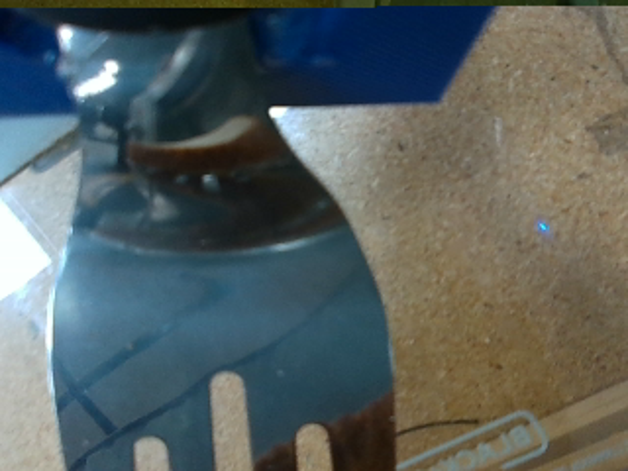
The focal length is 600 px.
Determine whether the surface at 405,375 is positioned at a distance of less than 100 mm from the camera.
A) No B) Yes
A
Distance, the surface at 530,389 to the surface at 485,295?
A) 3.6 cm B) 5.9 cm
A
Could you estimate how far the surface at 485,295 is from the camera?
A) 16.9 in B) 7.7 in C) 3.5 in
B
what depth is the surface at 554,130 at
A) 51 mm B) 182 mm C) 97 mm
B
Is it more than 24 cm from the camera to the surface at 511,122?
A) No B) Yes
A
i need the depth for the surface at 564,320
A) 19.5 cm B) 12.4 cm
A
